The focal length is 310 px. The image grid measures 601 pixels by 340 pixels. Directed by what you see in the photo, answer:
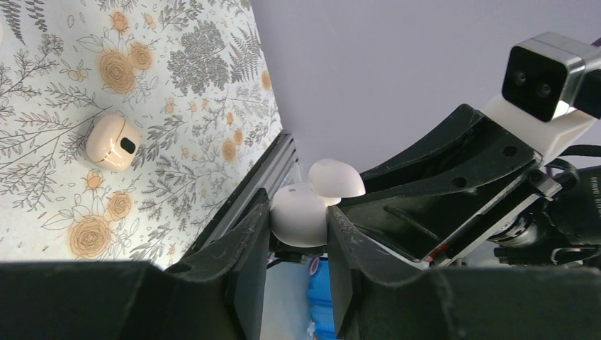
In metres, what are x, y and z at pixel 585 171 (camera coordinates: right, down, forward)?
(0.204, -0.001, 0.217)

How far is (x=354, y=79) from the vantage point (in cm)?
66.5

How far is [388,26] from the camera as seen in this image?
23.30 inches

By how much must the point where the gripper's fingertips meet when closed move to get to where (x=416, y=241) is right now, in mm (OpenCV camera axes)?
(80, 28, 59)

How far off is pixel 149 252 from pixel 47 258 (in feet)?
0.36

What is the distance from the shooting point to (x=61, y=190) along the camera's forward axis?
0.878 feet

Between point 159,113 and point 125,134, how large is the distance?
81 millimetres

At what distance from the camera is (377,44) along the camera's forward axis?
2.017 ft

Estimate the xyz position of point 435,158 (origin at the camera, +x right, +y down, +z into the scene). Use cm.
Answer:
(9.0, -1.0, 20.5)

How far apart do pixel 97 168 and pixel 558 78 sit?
375 millimetres

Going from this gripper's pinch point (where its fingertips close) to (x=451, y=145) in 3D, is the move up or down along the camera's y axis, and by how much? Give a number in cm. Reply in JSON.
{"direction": "up", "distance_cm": 3.7}

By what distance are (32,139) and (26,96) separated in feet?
0.11

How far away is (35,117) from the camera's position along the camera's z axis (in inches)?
9.86

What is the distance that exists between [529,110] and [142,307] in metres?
0.24

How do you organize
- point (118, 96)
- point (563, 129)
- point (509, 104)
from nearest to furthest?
point (563, 129)
point (509, 104)
point (118, 96)

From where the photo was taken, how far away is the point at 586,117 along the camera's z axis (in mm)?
183

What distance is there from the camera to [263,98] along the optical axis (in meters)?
0.64

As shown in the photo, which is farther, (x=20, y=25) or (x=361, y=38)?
(x=361, y=38)

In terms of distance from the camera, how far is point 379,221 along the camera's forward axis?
0.19 metres

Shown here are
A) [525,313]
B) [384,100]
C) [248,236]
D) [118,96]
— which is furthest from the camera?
[384,100]

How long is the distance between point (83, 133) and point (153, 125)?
87 millimetres

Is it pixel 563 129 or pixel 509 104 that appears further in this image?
pixel 509 104

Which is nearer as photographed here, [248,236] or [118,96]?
[248,236]

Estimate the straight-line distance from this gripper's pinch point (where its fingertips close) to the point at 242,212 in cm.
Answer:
40.9

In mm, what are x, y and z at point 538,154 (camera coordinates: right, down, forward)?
(137, -11, 175)

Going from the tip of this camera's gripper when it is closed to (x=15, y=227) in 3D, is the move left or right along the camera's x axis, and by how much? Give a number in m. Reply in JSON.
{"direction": "left", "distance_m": 0.222}

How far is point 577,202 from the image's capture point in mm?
213
